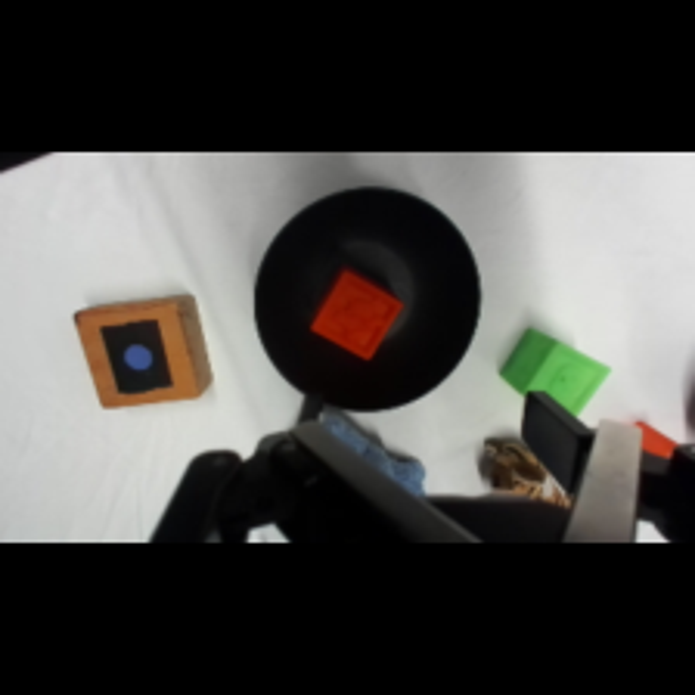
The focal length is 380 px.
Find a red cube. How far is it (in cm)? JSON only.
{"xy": [355, 314], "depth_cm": 29.9}
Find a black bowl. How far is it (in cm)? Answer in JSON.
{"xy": [404, 243], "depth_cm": 32.5}
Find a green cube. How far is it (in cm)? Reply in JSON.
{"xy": [538, 364], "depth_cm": 32.2}
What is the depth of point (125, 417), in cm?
37.3
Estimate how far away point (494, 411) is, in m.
0.382
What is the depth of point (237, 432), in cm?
38.1
